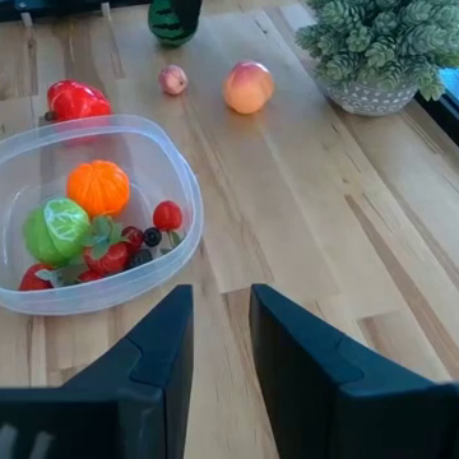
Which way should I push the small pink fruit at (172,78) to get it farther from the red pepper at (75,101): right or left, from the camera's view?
right
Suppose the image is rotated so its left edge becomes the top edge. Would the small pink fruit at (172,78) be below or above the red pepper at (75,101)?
below
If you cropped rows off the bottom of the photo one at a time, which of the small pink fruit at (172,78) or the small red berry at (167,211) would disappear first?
the small red berry
